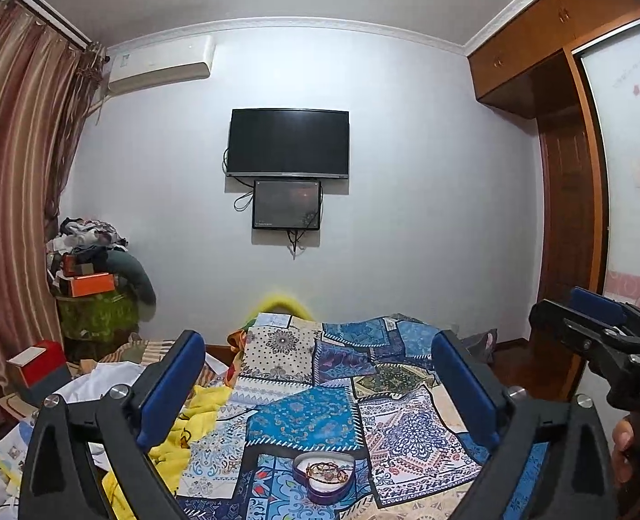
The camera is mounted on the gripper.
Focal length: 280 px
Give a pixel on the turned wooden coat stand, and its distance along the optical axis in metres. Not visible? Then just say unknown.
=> unknown
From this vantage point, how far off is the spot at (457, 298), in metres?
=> approximately 1.84 m
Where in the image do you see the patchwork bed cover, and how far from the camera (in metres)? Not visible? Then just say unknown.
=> (303, 420), 0.50 m
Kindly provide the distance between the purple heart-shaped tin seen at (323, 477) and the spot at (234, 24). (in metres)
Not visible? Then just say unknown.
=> approximately 2.44 m
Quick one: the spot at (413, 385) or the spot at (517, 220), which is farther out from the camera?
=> the spot at (517, 220)
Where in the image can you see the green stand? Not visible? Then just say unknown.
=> (94, 298)
